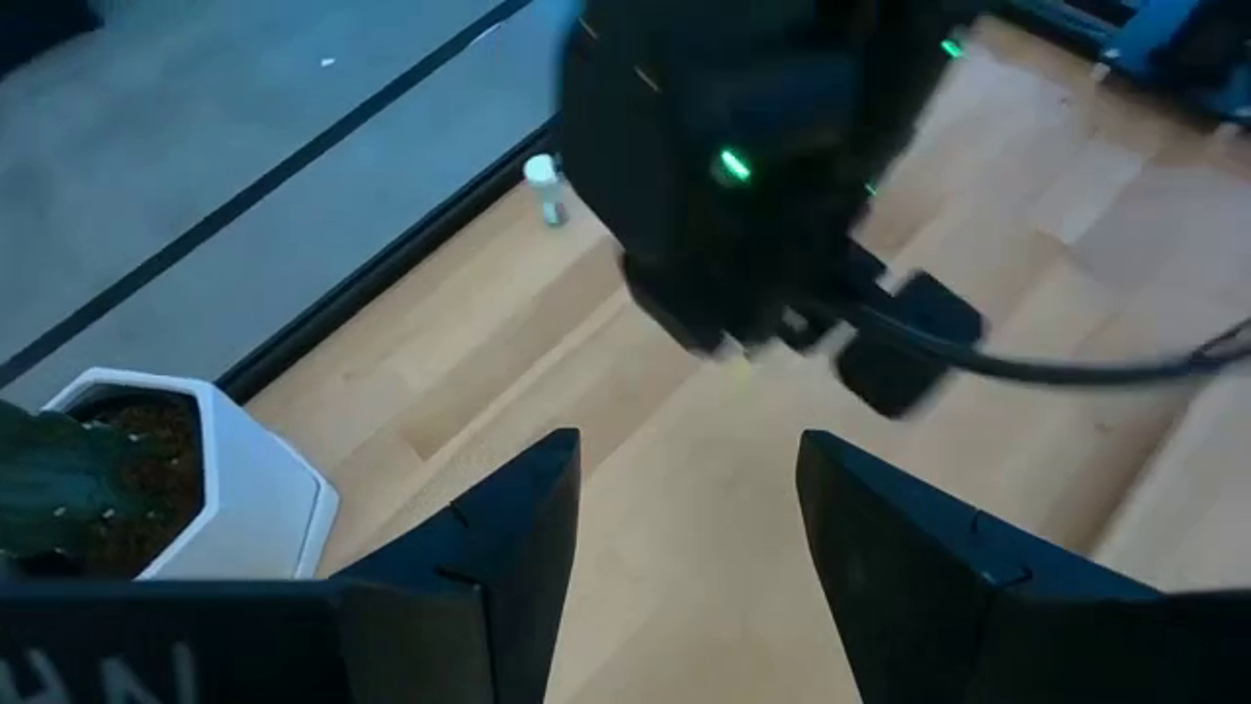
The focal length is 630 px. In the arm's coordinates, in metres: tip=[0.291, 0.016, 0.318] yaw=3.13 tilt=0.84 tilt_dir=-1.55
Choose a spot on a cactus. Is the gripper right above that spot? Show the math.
Cactus: at (67, 495)
Spot straight below the gripper: (670, 633)
Gap right in the image ≈ -0.282 m
Gap up in the image ≈ 0.047 m
Image right, in the arm's axes = (cos(yaw), sin(yaw)) = (cos(3.13), sin(3.13)) = (-1.000, 0.012)
Image up, in the arm's axes = (-sin(yaw), cos(yaw)) = (-0.012, -1.000)
Move = gap right * image right + gap up * image up = -0.282 * (-1.000, 0.012) + 0.047 * (-0.012, -1.000) = (0.281, -0.050) m
New position = tip + move = (0.291, 0.016) + (0.281, -0.050) = (0.572, -0.034) m
Distance to move = sqrt(0.281^2 + (-0.050)^2) = 0.285 m
Lined up (within 0.02 m)? 0.285 >= 0.02, so no
